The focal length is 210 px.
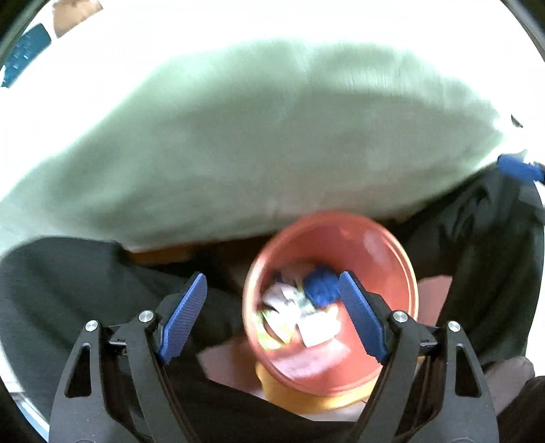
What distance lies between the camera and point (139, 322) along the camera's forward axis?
2.48 inches

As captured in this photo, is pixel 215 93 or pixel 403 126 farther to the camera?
pixel 403 126

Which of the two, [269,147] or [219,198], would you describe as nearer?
[269,147]

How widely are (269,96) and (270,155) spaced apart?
31 millimetres

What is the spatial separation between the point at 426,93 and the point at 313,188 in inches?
3.54

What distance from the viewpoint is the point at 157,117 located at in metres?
0.065

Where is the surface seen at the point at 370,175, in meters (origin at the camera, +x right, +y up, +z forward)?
(0.062, 0.030, 0.123)

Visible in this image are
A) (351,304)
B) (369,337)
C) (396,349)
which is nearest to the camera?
(396,349)

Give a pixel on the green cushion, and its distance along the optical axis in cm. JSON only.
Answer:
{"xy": [255, 143], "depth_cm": 8.8}

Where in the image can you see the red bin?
(392, 252)

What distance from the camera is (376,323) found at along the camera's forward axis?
7.0cm

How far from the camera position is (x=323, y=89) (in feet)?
0.231

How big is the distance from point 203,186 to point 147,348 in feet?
0.264

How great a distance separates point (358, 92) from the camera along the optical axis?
0.073m

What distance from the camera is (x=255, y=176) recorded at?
10.6 cm

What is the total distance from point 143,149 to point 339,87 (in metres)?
0.087

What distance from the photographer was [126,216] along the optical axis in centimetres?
10.6

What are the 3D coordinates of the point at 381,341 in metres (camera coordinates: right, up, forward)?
(0.040, -0.045, 0.062)

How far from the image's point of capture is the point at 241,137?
0.084m
